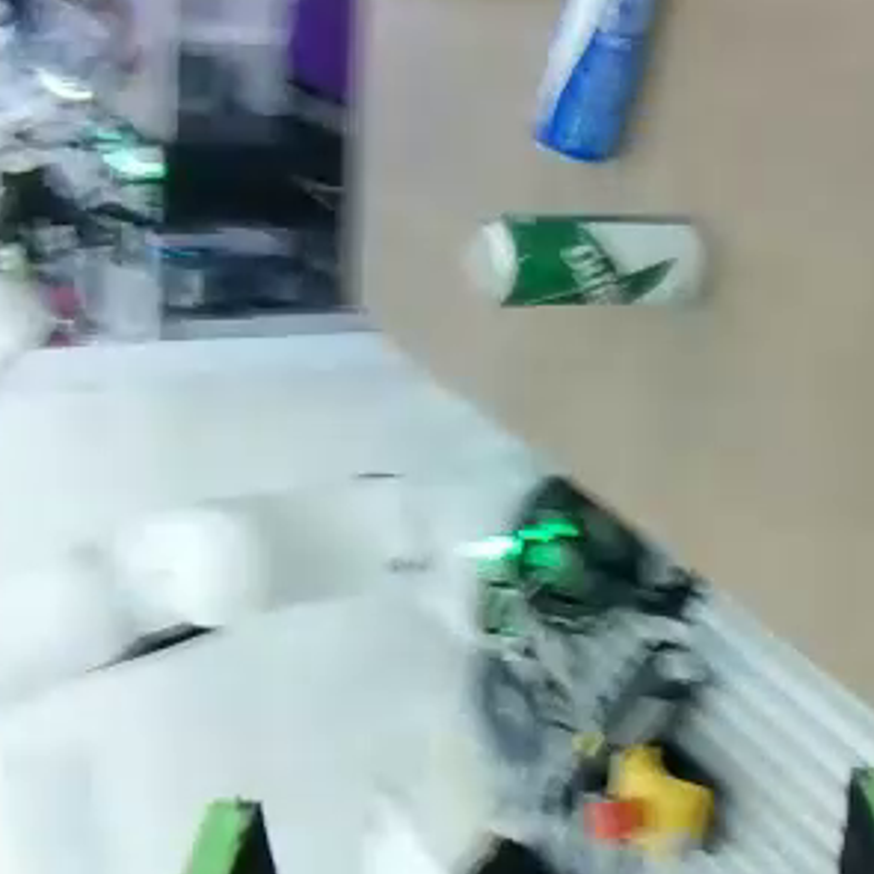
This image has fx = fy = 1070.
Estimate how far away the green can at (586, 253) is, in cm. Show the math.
Physical size: about 5.1 cm
Edges: (586, 214), (586, 306)
Apparent size = 306 - 214 = 92 px
Distance = focal length * physical size / apparent size = 1070 * 5.1 / 92 = 59.3 cm
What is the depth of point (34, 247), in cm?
96.6
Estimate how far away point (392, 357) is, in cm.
211.7
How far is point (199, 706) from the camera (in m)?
2.12
